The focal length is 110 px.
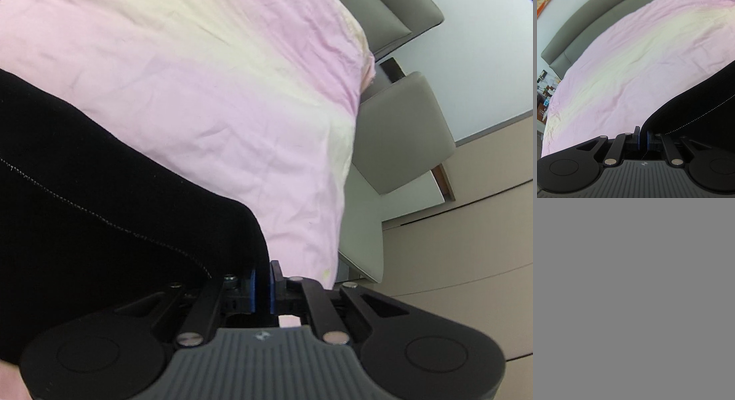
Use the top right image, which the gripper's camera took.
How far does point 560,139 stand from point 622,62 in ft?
1.487

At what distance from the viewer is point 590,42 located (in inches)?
34.25

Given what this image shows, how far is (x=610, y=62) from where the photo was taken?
19.26 inches

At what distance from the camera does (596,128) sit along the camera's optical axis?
325 millimetres

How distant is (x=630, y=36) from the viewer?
1.634 ft

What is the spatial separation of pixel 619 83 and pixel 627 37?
0.286 metres

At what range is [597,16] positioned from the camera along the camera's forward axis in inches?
30.64

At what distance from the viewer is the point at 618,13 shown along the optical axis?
2.445ft

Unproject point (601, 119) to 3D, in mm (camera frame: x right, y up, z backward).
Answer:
(-105, -62, -333)

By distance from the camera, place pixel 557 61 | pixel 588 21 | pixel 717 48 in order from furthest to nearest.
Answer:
1. pixel 557 61
2. pixel 588 21
3. pixel 717 48

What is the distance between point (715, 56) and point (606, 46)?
0.519 m

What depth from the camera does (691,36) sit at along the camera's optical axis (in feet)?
0.971

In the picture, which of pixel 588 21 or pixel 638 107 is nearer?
pixel 638 107

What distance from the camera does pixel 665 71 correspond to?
286 mm

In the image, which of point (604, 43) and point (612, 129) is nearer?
point (612, 129)

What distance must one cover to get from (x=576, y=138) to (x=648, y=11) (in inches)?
28.13

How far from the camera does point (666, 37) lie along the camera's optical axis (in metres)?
0.357

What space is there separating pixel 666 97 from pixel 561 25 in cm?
133.3

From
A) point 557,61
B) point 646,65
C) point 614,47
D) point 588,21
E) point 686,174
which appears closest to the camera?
point 686,174

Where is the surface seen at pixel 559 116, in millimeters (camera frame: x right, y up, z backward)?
(-472, -104, -580)

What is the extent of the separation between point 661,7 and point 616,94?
0.552 meters

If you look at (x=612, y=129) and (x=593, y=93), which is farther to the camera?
(x=593, y=93)

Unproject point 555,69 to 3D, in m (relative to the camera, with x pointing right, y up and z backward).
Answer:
(-0.956, 0.342, -1.060)
